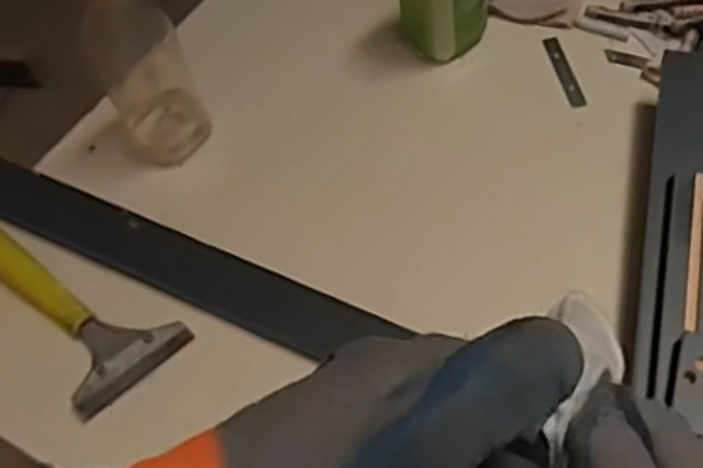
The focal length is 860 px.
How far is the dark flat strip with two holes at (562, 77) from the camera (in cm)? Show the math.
Endpoints: (548, 37), (580, 107)
Actual size ≈ 8.1 cm
Size in pixels = sqrt((580 - 548)^2 + (107 - 37)^2) = 77 px
Distance from the camera = focal length * actual size / size in pixels = 860 * 8.1 / 77 = 90.5 cm
